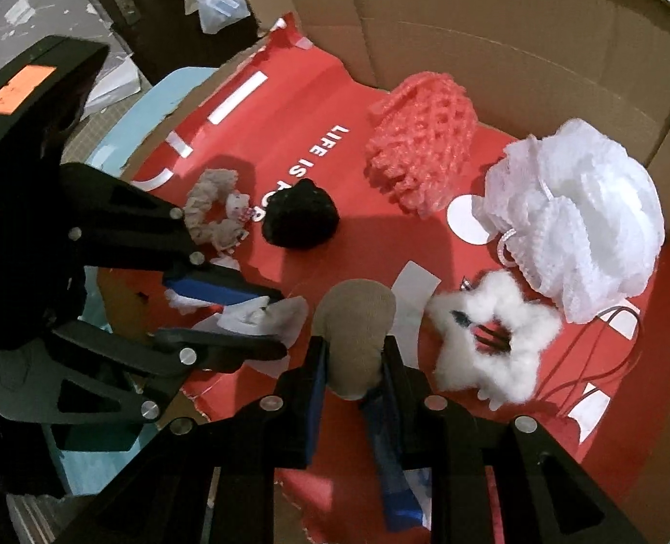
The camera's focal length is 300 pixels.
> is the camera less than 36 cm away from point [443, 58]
Yes
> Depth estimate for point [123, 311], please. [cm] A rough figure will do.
16 cm
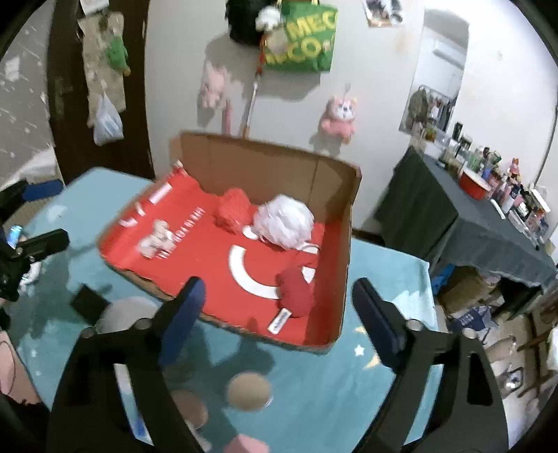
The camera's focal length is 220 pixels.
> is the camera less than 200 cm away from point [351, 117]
Yes
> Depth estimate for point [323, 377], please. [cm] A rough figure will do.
21 cm
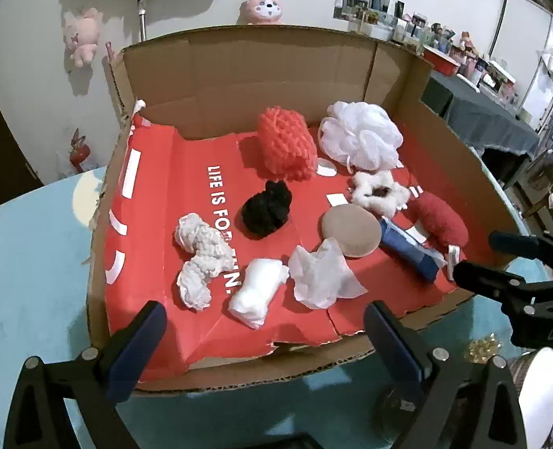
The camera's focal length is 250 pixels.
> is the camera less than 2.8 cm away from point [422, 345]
No
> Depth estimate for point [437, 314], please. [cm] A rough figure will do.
14 cm
